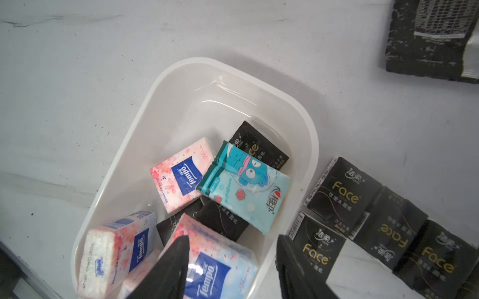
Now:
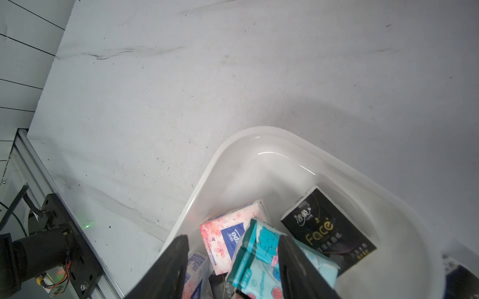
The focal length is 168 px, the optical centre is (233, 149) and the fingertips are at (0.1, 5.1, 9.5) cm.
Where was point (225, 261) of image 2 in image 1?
[176, 196]
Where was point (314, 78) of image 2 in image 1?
[239, 41]
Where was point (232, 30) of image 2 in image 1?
[169, 2]
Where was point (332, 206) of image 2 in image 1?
[257, 132]
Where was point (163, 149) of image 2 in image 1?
[102, 114]
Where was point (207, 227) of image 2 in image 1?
[158, 167]
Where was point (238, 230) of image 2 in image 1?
[187, 164]
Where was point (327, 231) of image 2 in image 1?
[254, 151]
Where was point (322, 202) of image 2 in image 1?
[249, 130]
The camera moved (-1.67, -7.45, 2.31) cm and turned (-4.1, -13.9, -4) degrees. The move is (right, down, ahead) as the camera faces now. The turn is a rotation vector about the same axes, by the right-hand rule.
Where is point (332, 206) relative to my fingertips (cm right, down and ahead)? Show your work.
Match in image 1: (257, 132)
Lens distortion: small
With the camera's turn undone = (257, 132) rotated by (4.1, 13.9, 4) degrees = (303, 121)
Disparity in y = 121 − 206 = -85 px
Pixels from centre = 121 − 149 = -28 px
Depth = (focal length × move down − pixels from centre × move ahead) / disparity = (168 × (-7.45) − (-28) × 2.31) / (-85) = (-1251.6 − (-64.68)) / (-85) = -1186.92 / (-85) = 14.0 cm
Right of the camera ≈ 8.3 cm
Down from the camera ≈ 4.5 cm
From the fingertips = (right, down, depth) − fingertips = (8.3, 4.5, 14.0) − (0.1, 5.1, 9.5) = (8.2, -0.6, 4.5) cm
Between the fingers? no
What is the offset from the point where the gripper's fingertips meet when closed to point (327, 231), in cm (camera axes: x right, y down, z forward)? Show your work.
Match in image 1: (254, 151)
Lens distortion: small
With the camera's turn undone = (254, 151) rotated by (4.1, 13.9, 4) degrees = (298, 142)
Disparity in y = 142 − 231 = -89 px
Pixels from centre = 142 − 149 = -7 px
Depth = (focal length × move down − pixels from centre × move ahead) / disparity = (168 × (-7.45) − (-7) × 2.31) / (-89) = (-1251.6 − (-16.17)) / (-89) = -1235.43 / (-89) = 13.9 cm
Right of the camera ≈ 7.8 cm
Down from the camera ≈ 6.2 cm
From the fingertips = (right, down, depth) − fingertips = (7.8, 6.2, 13.9) − (0.1, 5.1, 9.5) = (7.7, 1.1, 4.4) cm
Between the fingers? no
